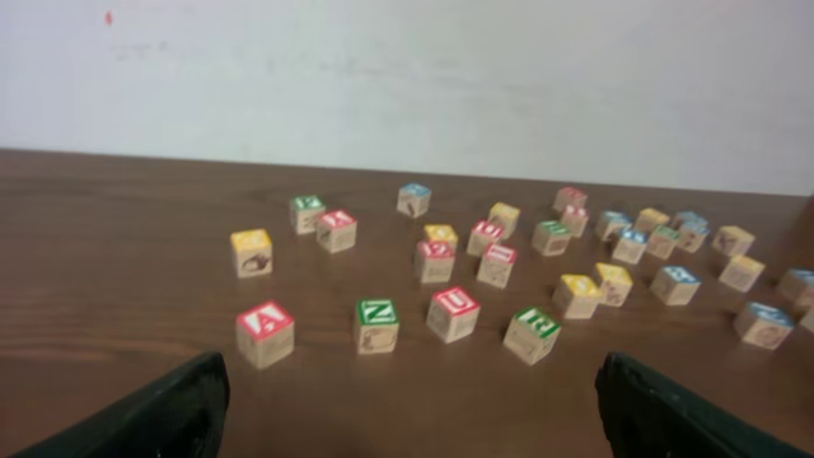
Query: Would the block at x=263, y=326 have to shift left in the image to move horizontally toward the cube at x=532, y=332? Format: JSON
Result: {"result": "no"}
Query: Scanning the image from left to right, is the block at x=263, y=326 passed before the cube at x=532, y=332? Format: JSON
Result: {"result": "yes"}
